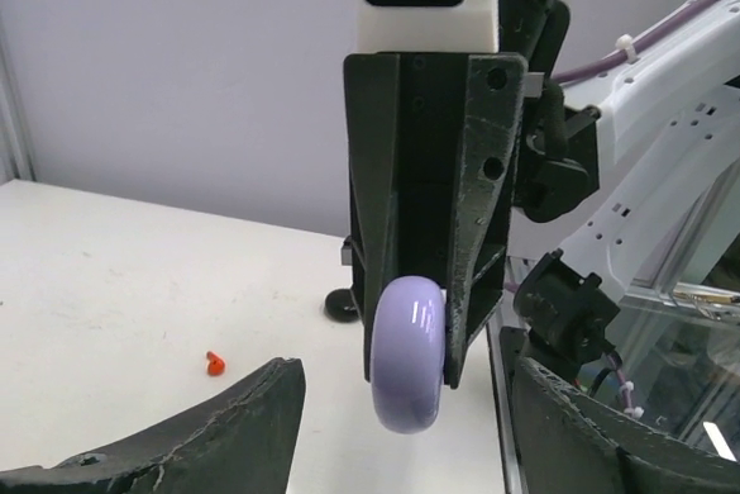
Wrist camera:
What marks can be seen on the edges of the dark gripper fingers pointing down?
Pale scuffs and scratches

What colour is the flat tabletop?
The tabletop is white.

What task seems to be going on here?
One robot gripper is holding up an object in front of another gripper, perhaps to hand it over.

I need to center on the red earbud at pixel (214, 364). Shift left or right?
I'd say left.

